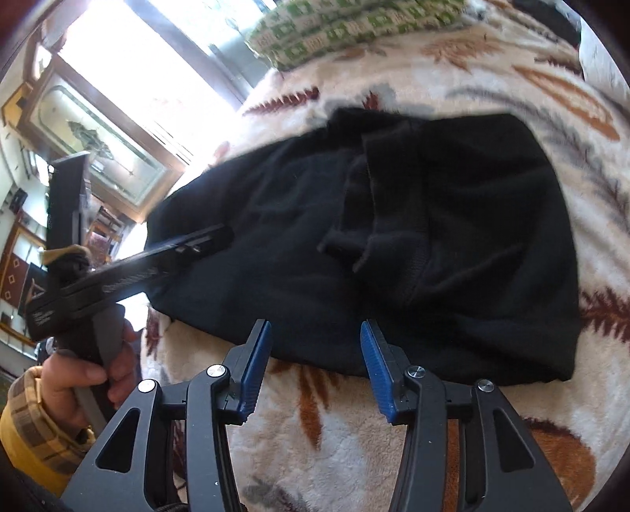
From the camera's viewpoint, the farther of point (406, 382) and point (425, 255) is point (425, 255).
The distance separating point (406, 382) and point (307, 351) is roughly 8cm.
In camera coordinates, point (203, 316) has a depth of 18cm.
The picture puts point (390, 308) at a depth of 13cm.
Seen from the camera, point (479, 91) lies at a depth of 16cm.
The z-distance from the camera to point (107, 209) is 186cm.
